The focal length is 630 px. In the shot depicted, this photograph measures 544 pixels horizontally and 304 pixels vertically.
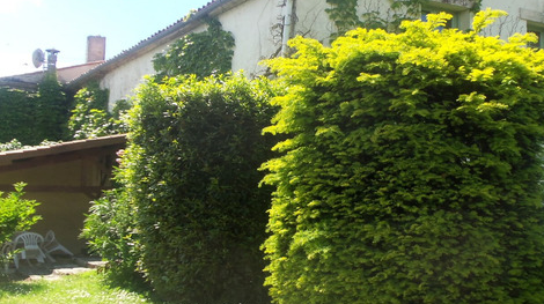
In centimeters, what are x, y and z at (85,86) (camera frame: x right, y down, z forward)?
(-553, -195, 1916)

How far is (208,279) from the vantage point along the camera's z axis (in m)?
8.01

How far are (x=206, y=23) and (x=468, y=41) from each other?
7.14 metres

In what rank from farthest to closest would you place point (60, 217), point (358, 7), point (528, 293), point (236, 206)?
point (60, 217) > point (358, 7) > point (236, 206) > point (528, 293)

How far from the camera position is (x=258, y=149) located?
8160 millimetres

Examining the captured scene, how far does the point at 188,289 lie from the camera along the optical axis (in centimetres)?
808

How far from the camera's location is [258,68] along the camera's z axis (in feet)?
36.7

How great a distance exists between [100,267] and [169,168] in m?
3.27

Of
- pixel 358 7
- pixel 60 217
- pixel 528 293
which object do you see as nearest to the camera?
pixel 528 293

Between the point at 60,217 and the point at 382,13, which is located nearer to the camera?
the point at 382,13

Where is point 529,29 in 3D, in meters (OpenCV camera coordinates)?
(5.10, -2.44, 12.10)

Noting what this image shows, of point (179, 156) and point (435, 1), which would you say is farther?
point (435, 1)

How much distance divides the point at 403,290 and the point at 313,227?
109cm

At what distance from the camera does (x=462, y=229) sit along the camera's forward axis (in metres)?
5.39

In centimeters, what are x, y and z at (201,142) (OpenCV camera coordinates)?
(-89, -12, 812)

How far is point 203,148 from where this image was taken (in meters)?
8.09

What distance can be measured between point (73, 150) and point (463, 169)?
9.04 meters

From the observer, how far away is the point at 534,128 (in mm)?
5509

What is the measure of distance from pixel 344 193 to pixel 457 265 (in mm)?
1217

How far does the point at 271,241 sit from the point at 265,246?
2.22ft

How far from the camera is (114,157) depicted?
14.2 m

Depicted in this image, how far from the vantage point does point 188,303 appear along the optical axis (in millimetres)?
8136

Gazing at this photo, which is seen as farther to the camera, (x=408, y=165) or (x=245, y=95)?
(x=245, y=95)
